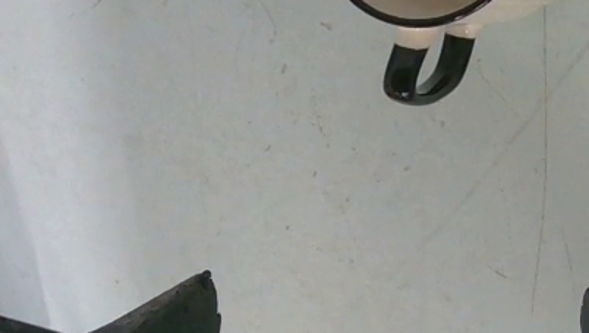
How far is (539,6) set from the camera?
27.7cm

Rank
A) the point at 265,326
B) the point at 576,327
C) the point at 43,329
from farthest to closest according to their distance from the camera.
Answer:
the point at 43,329
the point at 265,326
the point at 576,327

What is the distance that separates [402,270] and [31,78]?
1.035ft

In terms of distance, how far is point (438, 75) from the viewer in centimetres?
27.7

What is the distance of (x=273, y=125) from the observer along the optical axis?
39.0 centimetres

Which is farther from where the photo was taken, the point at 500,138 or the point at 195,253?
the point at 195,253

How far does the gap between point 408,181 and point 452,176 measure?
2.6 cm

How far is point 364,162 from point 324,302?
0.320ft

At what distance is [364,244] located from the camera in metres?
0.370

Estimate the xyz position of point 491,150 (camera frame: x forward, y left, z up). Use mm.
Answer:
(314, -101, 9)

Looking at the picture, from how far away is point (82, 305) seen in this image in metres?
0.535

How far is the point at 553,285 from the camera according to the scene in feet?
1.011

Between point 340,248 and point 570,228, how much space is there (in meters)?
0.138

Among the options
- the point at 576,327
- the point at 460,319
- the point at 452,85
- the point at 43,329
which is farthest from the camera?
the point at 43,329

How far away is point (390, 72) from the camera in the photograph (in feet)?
0.796

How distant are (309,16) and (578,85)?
0.151 meters

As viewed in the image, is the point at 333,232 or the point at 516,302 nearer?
the point at 516,302

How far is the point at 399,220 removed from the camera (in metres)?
0.353

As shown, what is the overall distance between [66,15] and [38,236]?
0.183m

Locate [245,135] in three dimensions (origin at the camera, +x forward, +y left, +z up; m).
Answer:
(0.403, 0.028, 0.018)

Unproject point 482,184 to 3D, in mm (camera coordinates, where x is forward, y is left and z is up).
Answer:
(320, -98, -9)

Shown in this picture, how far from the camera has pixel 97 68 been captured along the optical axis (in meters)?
0.465

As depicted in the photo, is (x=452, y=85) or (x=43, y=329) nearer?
(x=452, y=85)
